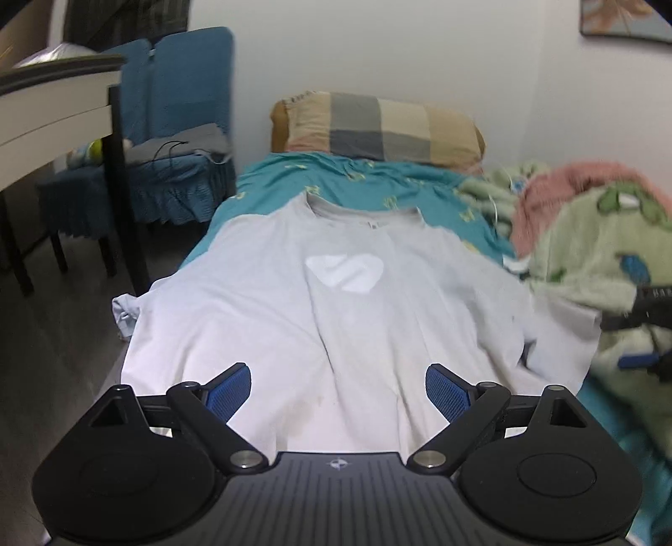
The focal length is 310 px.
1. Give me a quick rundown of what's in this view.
A pale shirt with a white heart-like print is spread out on a bed, with a black two-jaw gripper in the foreground. A checked pillow sits at the head of the bed and rumpled green and pink blankets are on the right. Blue-covered chairs and part of a table are on the left.
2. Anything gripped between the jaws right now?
Nothing, the jaws are open
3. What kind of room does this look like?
A bedroom
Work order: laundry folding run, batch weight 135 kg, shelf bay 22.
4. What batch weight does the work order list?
The listed batch weight is 135 kg.
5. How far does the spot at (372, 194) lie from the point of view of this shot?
About 70.1 centimeters
